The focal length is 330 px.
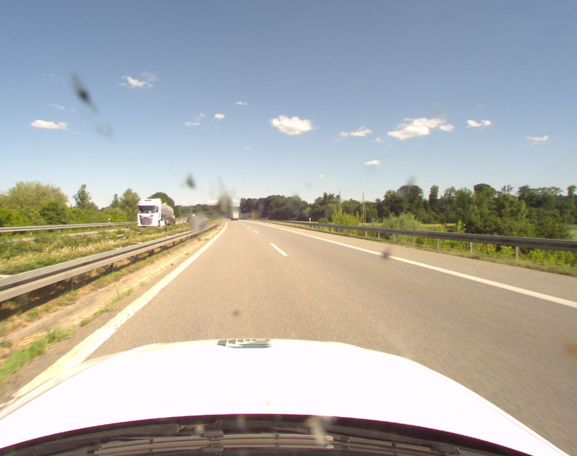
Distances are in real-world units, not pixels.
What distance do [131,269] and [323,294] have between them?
554 cm

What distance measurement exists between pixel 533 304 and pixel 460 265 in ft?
13.8

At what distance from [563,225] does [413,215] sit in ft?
63.3

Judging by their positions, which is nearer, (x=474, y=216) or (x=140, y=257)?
(x=140, y=257)

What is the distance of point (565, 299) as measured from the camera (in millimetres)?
6711

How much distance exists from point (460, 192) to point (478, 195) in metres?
2.09

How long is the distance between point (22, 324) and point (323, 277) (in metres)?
6.15

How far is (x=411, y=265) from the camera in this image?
10152mm

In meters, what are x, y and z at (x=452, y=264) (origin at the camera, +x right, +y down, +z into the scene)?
(4.64, 1.02, 10.48)

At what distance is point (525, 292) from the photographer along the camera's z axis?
6905mm

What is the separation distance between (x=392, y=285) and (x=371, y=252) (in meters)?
6.31

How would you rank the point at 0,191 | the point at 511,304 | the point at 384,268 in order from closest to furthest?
the point at 511,304 → the point at 384,268 → the point at 0,191

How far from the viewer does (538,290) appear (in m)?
7.12

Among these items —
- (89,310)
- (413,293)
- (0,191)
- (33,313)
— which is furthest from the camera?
(0,191)

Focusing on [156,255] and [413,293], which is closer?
[413,293]

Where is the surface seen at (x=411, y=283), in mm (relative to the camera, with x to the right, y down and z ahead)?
(2568, 1164, 7616)

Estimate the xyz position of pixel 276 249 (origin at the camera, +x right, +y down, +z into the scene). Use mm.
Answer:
(-701, 947, 15287)

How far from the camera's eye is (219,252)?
14061mm

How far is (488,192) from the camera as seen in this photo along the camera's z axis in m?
47.3

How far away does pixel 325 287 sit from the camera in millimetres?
7133

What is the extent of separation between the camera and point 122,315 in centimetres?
486

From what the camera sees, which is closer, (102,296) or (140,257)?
(102,296)

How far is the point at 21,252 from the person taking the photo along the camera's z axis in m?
5.34
